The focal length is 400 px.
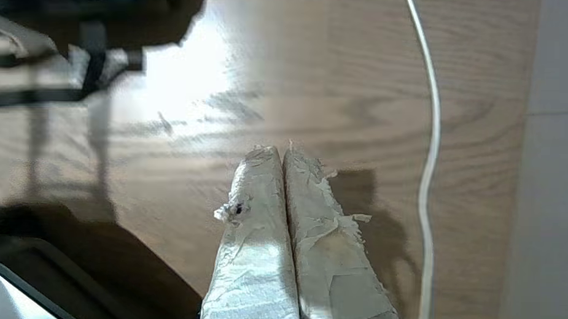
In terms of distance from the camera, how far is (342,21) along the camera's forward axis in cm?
55.0

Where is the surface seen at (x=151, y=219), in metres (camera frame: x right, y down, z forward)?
(-0.191, 0.087, 0.552)

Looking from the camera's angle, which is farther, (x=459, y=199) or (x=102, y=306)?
(x=459, y=199)

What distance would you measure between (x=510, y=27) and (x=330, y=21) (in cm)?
24.0

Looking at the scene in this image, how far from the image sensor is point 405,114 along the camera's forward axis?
0.567 metres

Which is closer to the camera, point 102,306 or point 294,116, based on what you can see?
point 102,306

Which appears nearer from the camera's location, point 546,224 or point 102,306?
point 102,306

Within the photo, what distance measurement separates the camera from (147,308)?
1.766 ft

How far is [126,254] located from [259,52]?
344 mm

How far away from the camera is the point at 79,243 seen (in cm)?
54.7

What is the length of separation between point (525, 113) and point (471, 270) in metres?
0.233

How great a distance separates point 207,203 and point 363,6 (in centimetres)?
34.2

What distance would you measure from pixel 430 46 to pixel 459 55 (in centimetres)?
4.0

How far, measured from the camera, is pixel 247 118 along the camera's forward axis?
1.809ft

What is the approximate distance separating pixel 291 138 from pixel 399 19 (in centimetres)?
21.3

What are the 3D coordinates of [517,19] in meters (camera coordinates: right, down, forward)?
(0.309, -0.184, 0.566)

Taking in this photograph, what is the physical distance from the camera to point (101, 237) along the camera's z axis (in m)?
0.549

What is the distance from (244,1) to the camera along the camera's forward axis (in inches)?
21.20

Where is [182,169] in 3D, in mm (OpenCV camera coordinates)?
(-144, 14, 550)

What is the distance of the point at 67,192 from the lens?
21.25 inches

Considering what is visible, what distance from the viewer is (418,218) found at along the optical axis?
1.906 feet
